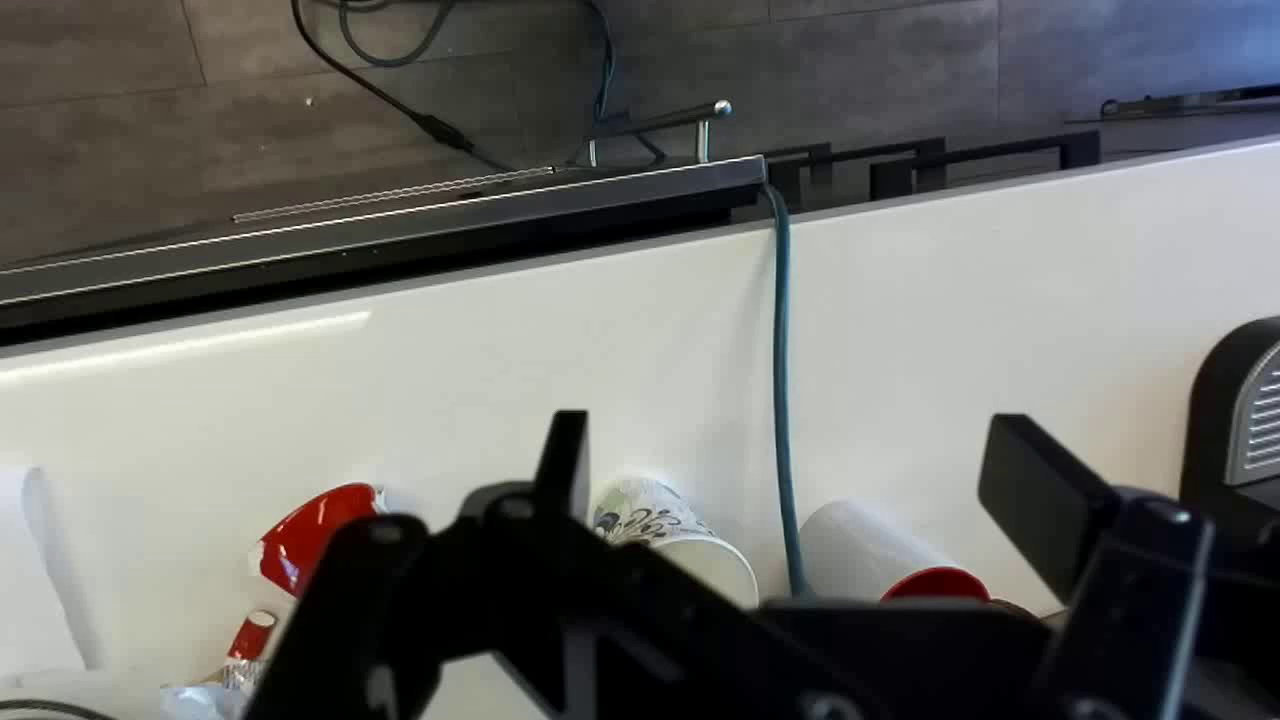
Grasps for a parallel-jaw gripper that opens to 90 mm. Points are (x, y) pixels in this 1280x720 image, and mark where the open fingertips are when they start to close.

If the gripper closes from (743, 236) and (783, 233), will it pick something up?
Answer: No

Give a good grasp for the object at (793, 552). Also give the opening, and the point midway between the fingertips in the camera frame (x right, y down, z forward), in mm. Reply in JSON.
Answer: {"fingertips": [[751, 401], [796, 399]], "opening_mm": 31, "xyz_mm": [84, 24, 478]}

